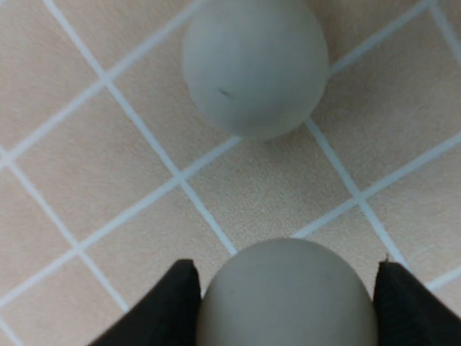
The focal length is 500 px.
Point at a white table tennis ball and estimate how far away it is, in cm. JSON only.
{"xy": [285, 302], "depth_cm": 9.6}
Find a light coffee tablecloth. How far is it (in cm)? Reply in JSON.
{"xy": [59, 152], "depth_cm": 16.8}
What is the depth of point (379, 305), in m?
0.111
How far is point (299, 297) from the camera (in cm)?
9.7
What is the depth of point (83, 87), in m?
0.161
